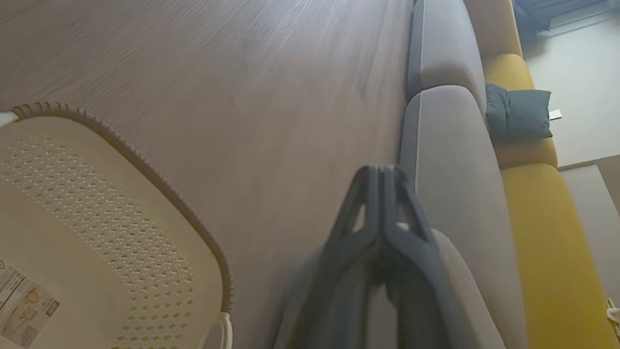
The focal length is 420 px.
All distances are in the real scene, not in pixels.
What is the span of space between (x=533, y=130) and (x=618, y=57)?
1232 mm

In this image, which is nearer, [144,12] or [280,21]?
[144,12]

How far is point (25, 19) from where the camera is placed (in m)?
0.520

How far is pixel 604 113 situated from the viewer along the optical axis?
2.106 meters

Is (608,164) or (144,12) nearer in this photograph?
(144,12)

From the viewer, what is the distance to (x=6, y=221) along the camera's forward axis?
0.472m

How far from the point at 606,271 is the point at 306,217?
4.552ft

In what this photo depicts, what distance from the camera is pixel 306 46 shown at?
1.114 m

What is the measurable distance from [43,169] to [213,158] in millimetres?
315

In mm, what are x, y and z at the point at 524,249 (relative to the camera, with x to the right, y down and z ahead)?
(834, 303, 1530)

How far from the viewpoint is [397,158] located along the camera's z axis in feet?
5.141

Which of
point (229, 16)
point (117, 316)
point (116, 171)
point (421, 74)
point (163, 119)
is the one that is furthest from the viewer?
point (421, 74)

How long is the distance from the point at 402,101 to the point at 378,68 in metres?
0.248

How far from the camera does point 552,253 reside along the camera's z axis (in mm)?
1468

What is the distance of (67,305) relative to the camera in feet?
1.675

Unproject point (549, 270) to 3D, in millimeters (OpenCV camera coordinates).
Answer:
(877, 366, 1432)

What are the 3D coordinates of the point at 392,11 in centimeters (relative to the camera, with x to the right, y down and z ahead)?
(40.3, -81.9, 197.2)

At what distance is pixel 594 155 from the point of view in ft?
6.467

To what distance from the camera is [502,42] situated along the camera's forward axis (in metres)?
2.437

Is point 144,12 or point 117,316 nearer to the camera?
point 117,316

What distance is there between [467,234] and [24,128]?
103.4 cm

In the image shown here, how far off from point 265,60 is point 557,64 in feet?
8.204

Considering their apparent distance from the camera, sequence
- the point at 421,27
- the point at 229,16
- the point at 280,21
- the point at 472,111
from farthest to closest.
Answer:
the point at 421,27, the point at 472,111, the point at 280,21, the point at 229,16
